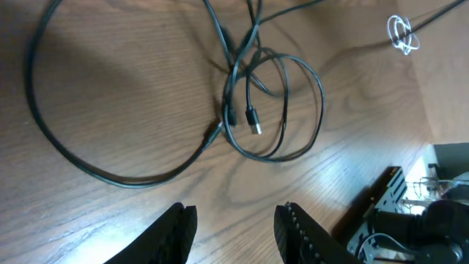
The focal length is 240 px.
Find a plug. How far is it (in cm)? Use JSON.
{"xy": [251, 113], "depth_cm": 30.2}
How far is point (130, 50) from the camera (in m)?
0.23
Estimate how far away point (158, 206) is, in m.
0.23
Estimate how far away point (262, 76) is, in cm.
33.8
